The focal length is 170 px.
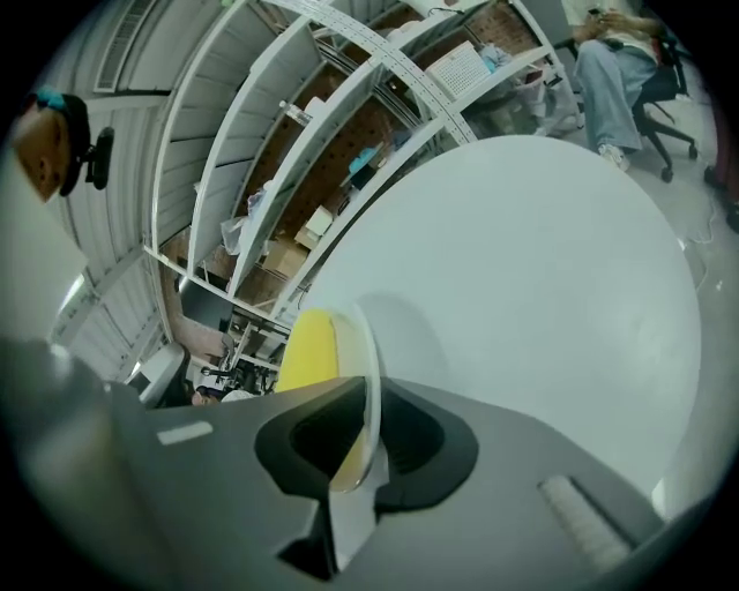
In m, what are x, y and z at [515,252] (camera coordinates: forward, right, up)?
(0.092, 0.092, 0.027)

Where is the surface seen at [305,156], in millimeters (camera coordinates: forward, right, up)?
(846, -398, 826)

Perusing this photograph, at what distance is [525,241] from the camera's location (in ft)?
0.285

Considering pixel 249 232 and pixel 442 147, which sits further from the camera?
pixel 442 147

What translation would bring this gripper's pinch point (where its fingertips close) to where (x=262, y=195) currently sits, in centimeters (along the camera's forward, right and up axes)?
(72.1, -62.1, 62.0)

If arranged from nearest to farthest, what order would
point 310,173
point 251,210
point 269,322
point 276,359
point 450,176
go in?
point 450,176 < point 251,210 < point 310,173 < point 269,322 < point 276,359

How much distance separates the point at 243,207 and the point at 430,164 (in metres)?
1.801

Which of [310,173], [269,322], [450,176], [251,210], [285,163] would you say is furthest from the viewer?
[269,322]

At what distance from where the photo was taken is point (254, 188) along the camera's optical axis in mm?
1220

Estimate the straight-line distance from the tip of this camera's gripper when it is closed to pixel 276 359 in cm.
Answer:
347.2

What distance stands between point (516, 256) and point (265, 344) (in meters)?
3.588

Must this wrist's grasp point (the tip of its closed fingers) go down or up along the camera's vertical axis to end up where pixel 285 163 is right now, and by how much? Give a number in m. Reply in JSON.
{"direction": "up", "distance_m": 0.694}

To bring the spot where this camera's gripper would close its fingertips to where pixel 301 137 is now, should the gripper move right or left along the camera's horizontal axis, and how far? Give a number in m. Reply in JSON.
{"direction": "left", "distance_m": 0.316}

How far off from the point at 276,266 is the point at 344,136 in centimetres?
109.8

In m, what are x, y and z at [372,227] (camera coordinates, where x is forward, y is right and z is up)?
(0.296, 0.001, 0.117)

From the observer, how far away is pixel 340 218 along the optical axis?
37.67 inches

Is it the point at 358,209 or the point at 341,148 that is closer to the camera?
the point at 358,209

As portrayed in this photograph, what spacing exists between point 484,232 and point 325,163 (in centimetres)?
151.0

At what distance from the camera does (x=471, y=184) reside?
147 mm

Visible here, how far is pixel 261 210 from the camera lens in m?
0.829

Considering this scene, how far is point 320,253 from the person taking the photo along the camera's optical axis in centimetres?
106.4

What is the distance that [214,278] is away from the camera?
4.164 ft

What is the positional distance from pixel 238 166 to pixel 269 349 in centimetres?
303.3

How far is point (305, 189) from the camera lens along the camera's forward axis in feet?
4.244

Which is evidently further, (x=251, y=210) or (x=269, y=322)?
(x=269, y=322)

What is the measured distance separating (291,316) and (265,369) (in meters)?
1.369

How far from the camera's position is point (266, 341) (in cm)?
277.8
